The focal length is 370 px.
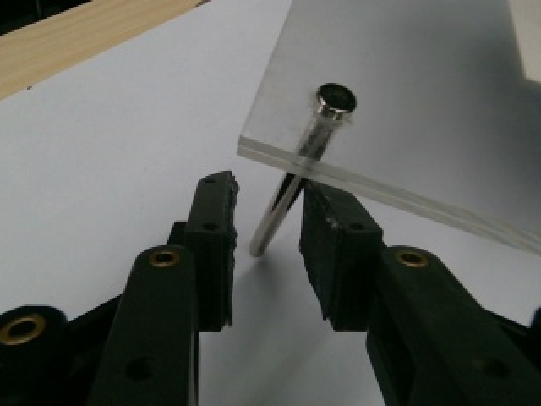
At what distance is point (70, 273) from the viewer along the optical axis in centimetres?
12.2

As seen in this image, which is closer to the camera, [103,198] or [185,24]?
[103,198]

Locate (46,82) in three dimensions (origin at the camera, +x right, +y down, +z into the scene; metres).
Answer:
(-0.117, -0.063, 0.182)

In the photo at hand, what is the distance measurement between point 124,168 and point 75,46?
134 mm

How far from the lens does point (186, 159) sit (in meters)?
0.155

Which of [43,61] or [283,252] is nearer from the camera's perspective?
[283,252]

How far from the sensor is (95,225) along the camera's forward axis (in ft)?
0.439

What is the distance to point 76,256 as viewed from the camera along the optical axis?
12.6 cm

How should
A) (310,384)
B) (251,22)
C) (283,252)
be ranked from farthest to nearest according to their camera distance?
(251,22) → (283,252) → (310,384)

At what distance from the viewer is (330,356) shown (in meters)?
0.111

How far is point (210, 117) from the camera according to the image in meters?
0.172

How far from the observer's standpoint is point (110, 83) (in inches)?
7.24

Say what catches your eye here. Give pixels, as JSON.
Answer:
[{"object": "metal pin", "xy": [273, 227]}]

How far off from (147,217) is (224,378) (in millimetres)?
65

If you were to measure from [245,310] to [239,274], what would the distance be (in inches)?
0.50

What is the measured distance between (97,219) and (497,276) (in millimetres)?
146

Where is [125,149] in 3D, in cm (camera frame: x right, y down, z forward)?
(-6.4, -2.3, 15.7)

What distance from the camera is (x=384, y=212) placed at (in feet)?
0.477
